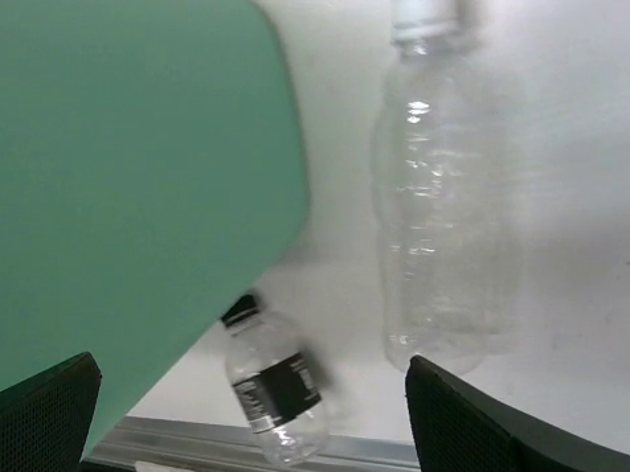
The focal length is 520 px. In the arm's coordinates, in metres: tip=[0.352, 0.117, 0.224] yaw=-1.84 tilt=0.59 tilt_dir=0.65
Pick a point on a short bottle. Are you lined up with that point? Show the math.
Short bottle: pixel (268, 373)
Going straight down, the gripper lands at: (431, 171)
Offset right in the image ~ -0.085 m
Offset up in the image ~ -0.154 m
Image right, in the arm's axes = (cos(yaw), sin(yaw)) = (cos(-1.84), sin(-1.84)) = (-0.266, -0.964)
Image up, in the arm's axes = (-sin(yaw), cos(yaw)) = (0.964, -0.266)
Move = offset right * image right + offset up * image up = -0.085 * (-0.266, -0.964) + (-0.154) * (0.964, -0.266) = (-0.126, 0.123) m
New position = tip + move = (0.352, 0.117) + (-0.126, 0.123) = (0.226, 0.240) m
Length of the move = sqrt((-0.126)**2 + 0.123**2) = 0.176 m
Lined up (within 0.02 m)? 0.176 >= 0.02, so no
